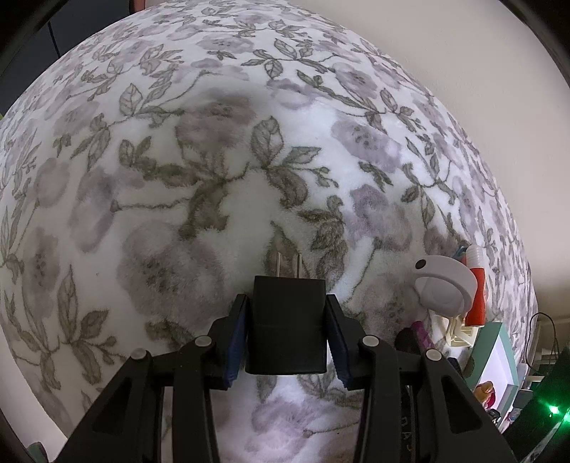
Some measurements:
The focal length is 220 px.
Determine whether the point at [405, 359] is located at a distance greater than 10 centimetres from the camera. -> no
